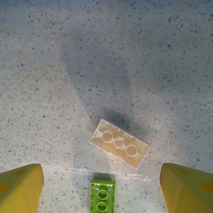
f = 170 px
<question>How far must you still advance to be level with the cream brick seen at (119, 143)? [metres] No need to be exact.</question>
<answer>0.09 m</answer>
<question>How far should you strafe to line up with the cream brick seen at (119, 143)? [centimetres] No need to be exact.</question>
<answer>right: 2 cm</answer>
